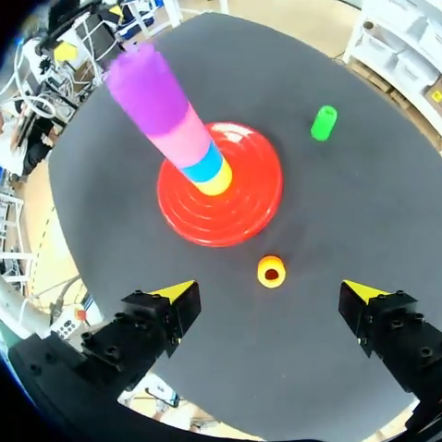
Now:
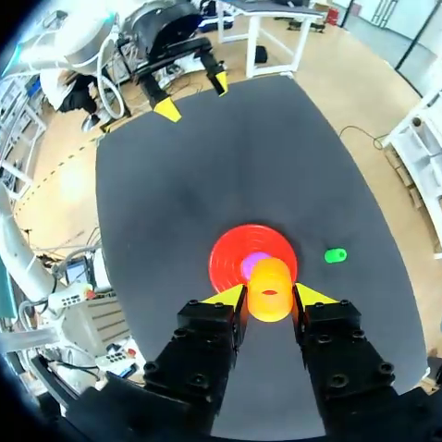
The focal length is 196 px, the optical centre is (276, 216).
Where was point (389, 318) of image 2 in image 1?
[435, 200]
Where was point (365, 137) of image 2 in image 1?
hidden
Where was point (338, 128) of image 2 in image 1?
hidden
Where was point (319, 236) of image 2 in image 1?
[293, 112]
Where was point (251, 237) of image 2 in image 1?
hidden
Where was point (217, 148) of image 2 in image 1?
hidden
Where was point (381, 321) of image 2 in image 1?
[427, 205]
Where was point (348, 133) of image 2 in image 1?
hidden
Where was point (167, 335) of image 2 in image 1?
hidden
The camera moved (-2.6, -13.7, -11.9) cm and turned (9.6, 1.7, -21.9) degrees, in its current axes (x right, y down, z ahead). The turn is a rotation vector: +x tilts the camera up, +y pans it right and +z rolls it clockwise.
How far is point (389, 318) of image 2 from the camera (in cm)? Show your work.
Same point in image 1: (435, 200)
Lens distortion: too large to triangulate
Estimated depth ≈ 38.6 cm
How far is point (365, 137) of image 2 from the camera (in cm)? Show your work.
Same point in image 1: hidden, so can't triangulate
Estimated depth ≈ 144.8 cm
